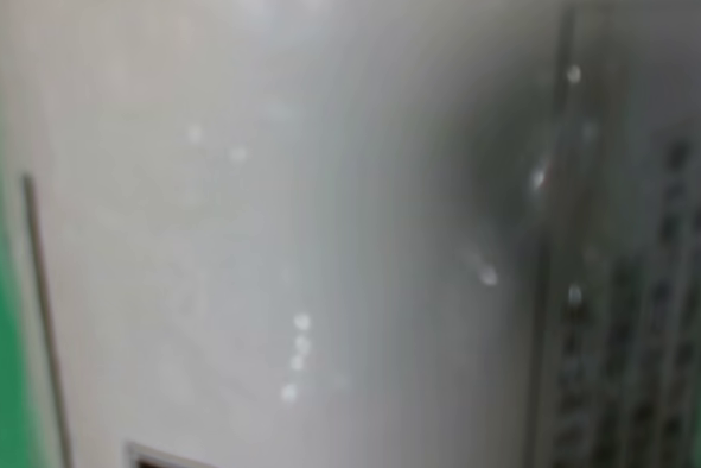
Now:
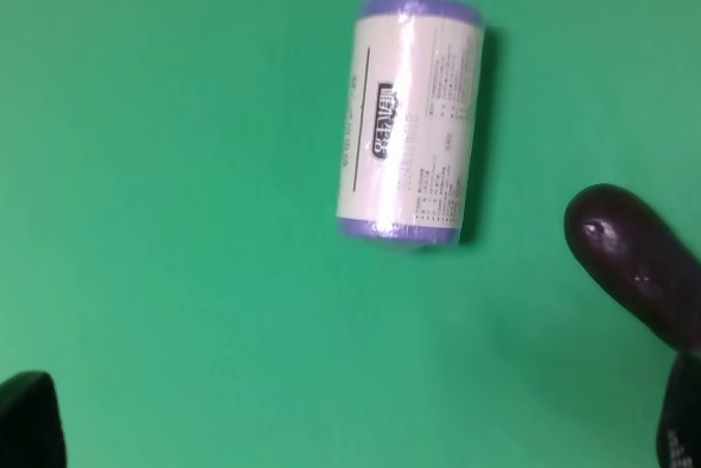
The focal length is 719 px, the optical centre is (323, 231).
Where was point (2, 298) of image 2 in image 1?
out of view
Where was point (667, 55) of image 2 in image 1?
out of view
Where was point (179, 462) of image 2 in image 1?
out of view
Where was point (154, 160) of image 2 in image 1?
out of view
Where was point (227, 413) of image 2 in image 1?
out of view
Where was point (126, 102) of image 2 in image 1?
out of view
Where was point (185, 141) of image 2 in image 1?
out of view
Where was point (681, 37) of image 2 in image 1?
out of view
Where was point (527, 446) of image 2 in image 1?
out of view
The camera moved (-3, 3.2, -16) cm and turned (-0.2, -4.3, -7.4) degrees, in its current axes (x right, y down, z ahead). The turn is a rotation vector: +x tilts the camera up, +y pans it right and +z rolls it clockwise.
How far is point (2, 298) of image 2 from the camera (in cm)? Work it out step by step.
Same point in image 1: out of view, so can't triangulate
Depth by eye ≈ 41.2 cm
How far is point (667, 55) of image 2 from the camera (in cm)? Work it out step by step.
Same point in image 1: out of view, so can't triangulate
Depth by eye ≈ 38.5 cm
